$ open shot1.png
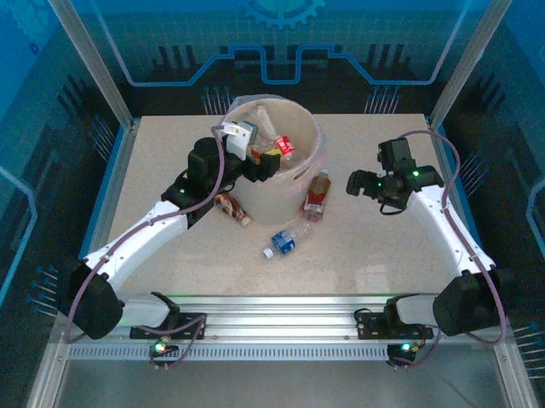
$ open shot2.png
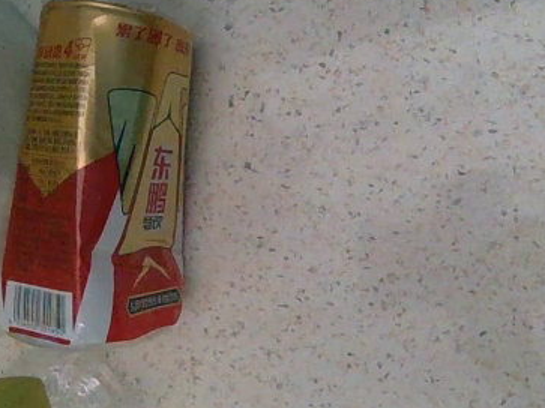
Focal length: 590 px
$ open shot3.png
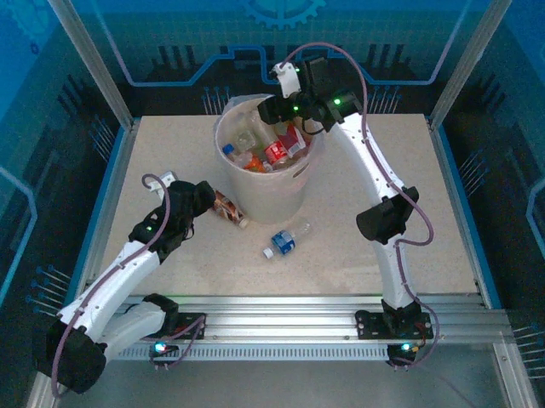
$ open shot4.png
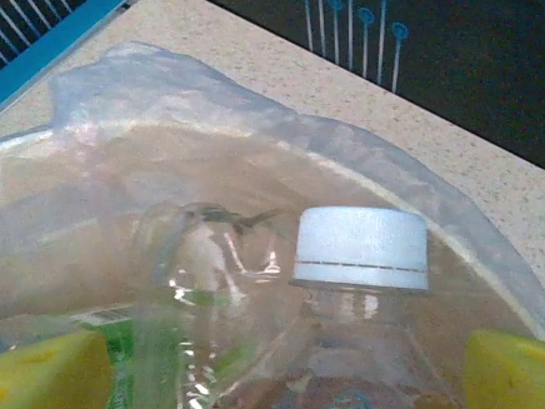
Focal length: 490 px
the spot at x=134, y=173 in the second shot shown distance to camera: 10 in.
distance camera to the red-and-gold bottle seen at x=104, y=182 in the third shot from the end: 9 in.
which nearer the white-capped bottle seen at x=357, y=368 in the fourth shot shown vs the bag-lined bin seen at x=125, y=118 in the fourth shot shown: The white-capped bottle.
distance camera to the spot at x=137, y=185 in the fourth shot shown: 6 in.
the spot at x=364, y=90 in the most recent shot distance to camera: 20 in.
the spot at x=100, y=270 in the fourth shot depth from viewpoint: 8 in.
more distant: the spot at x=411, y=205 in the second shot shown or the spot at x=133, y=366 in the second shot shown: The spot at x=133, y=366 in the second shot shown.
